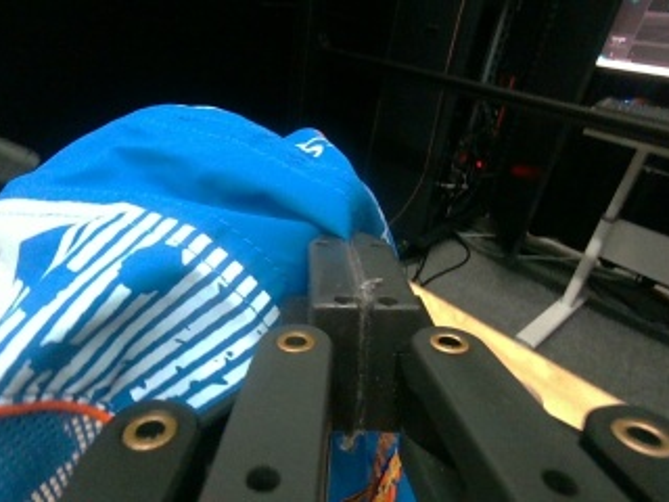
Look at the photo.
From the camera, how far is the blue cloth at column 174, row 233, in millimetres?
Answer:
About 99 millimetres
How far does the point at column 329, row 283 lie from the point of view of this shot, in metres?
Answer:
About 0.089 metres
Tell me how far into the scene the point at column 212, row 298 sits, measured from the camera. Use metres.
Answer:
About 0.093 metres
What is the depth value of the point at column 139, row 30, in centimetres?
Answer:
About 117.6 centimetres
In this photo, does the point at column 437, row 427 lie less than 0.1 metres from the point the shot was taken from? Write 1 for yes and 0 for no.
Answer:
1
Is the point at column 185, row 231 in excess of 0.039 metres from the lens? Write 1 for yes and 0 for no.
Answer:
1
